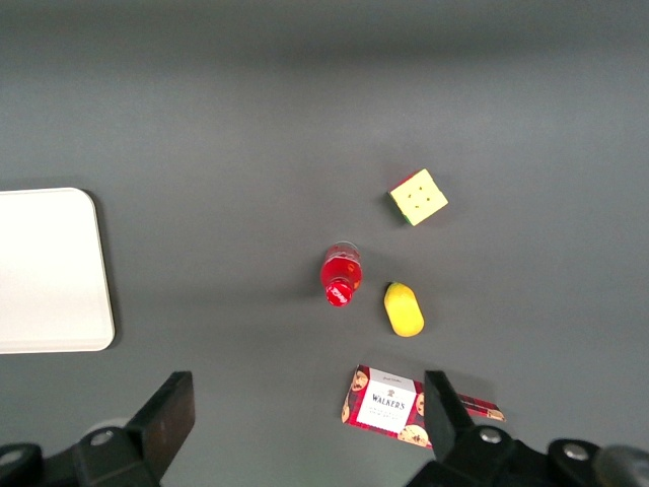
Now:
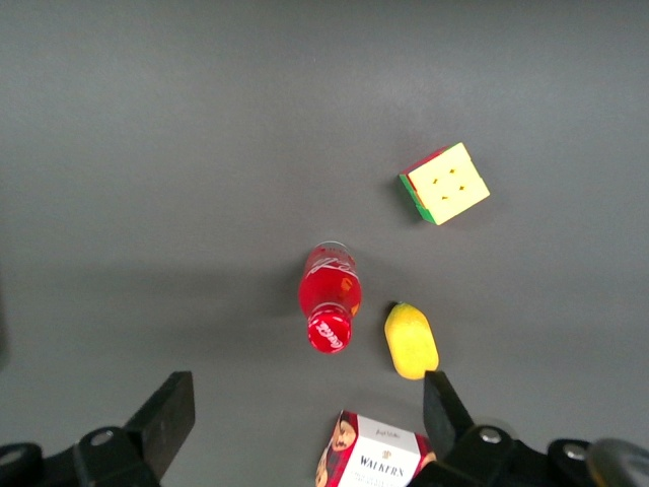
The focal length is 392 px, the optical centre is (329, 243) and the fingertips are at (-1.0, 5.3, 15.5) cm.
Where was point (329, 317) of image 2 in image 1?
[338, 284]
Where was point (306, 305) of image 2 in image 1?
[325, 281]
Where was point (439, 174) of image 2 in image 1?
[412, 190]
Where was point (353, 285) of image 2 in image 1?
[355, 268]
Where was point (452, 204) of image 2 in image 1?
[422, 211]
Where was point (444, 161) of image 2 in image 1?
[414, 182]
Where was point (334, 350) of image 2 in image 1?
[342, 304]
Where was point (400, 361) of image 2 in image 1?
[396, 323]
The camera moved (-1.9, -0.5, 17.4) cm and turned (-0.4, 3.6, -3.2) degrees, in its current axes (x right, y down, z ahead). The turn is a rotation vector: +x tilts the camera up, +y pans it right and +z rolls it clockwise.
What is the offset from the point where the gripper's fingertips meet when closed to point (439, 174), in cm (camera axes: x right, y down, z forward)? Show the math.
In image 1: (412, 190)
Lens distortion: small
Without the rotation = (412, 190) rotated by (0.4, -3.6, 3.2) degrees = (390, 192)
Parallax in x = 390 - 439 = -49 px
Pixels from centre = 390 - 329 = 61 px
Depth = (focal length * move right - pixels from centre * move ahead) / parallax = (392 * (-1.9) - 61 * 17.4) / (-49) = (-744.8 - 1061.4) / (-49) = -1806.2 / (-49) = 36.9 cm
Right of the camera: about 10.5 cm
Down from the camera: about -6.6 cm
From the fingertips = (right, down, depth) - fingertips = (10.5, -6.6, 36.9) - (-1.0, 5.3, 15.5) = (11.5, -11.9, 21.4) cm
Is that point where the fingertips would close? no
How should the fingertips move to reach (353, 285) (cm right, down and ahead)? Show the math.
In image 1: (355, 268)
Lens distortion: small
Without the rotation = (355, 268) rotated by (0.4, -3.6, 3.2) degrees = (329, 266)
Parallax in x = 329 - 353 = -24 px
Pixels from centre = 329 - 329 = 0 px
Depth = (focal length * move right - pixels from centre * move ahead) / parallax = (392 * (-1.9) - 0 * 17.4) / (-24) = (-744.8 - 0) / (-24) = -744.8 / (-24) = 31.0 cm
Right of the camera = (x - centre x) * depth / focal length = (353 - 329) * 31.0 / 392 = 1.9 cm
Down from the camera = (y - centre y) * depth / focal length = (285 - 243) * 31.0 / 392 = 3.3 cm
From the fingertips = (right, down, depth) - fingertips = (1.9, 3.3, 31.0) - (-1.0, 5.3, 15.5) = (2.9, -2.0, 15.5) cm
Is that point where the fingertips would close? no
